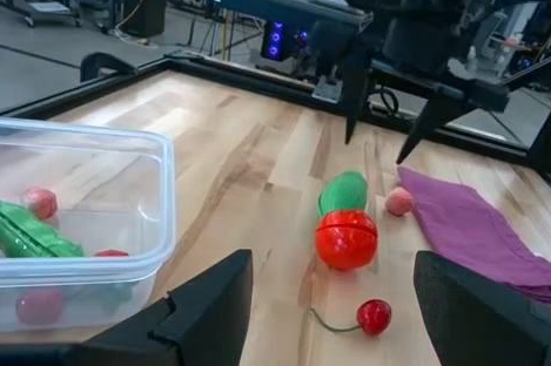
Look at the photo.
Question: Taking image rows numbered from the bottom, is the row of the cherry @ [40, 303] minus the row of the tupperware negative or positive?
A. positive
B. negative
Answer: B.

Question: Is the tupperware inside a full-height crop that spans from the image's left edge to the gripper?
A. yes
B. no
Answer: A.

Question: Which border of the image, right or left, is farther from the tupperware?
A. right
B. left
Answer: A.

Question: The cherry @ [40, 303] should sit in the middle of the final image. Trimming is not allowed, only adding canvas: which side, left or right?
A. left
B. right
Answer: A.

